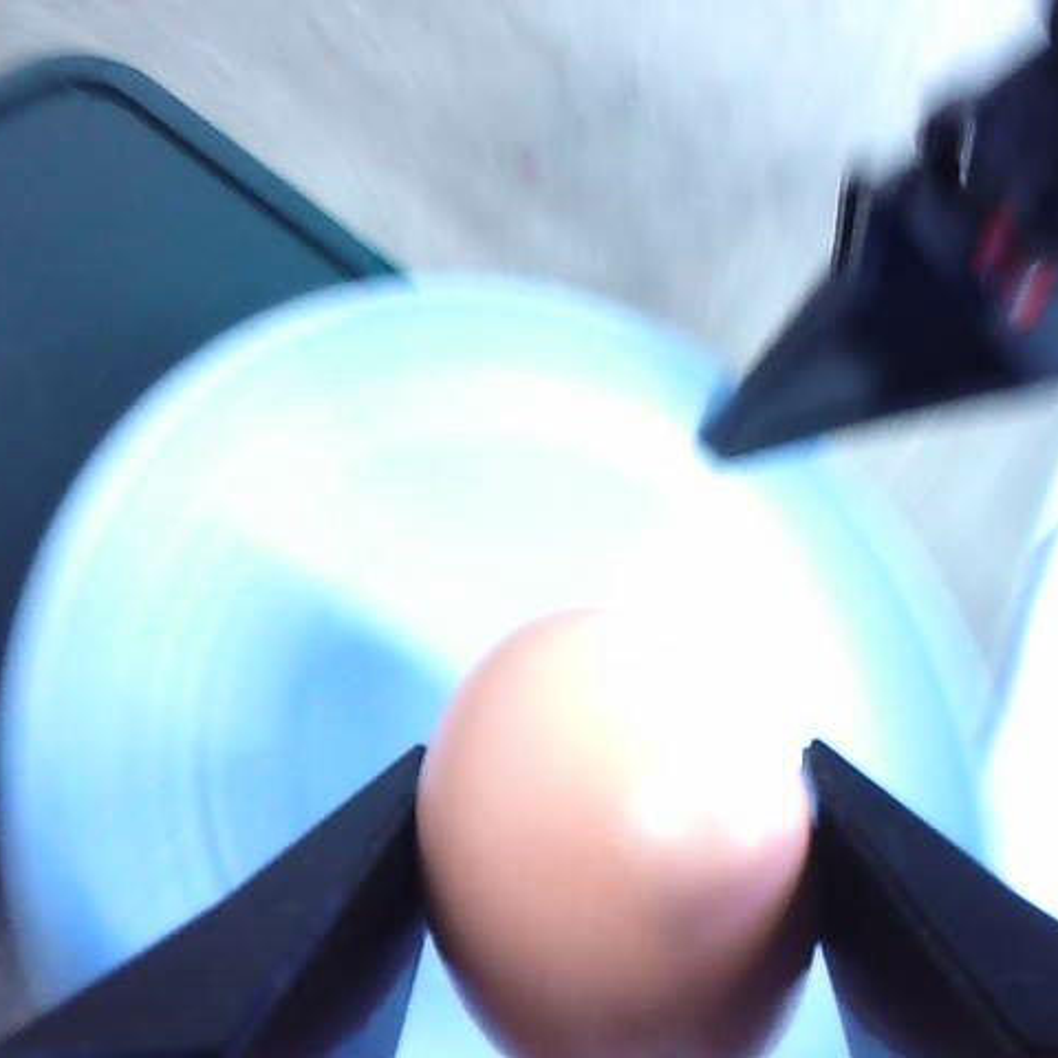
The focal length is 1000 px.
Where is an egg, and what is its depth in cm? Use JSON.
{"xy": [613, 810], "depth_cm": 9.1}
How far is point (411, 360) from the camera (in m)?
0.25
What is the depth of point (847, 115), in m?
0.48
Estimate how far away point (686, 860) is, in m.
0.09
